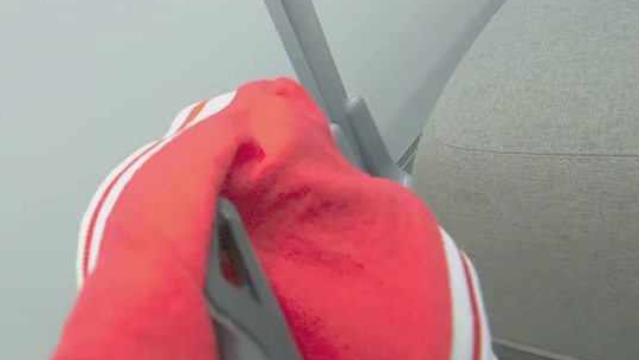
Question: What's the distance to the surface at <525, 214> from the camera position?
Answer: 52.6 centimeters

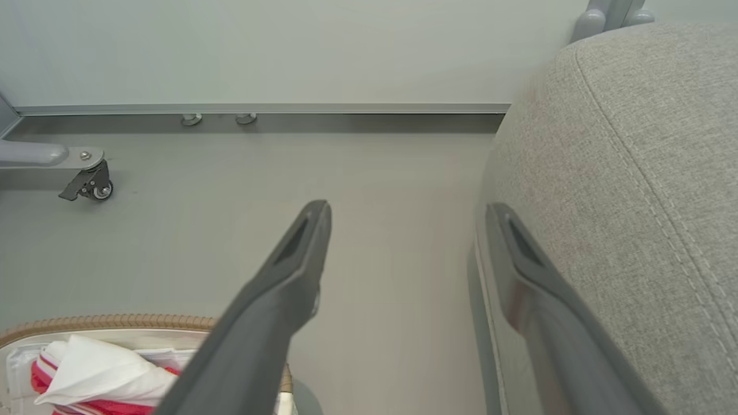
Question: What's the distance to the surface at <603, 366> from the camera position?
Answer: 6.2 centimeters

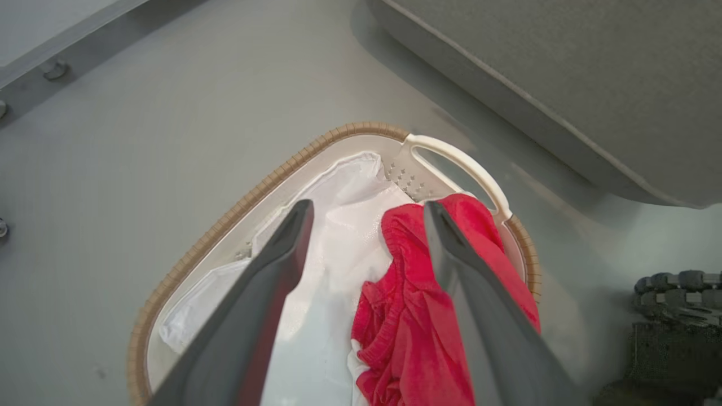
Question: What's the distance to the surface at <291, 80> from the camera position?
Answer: 44.9 centimeters

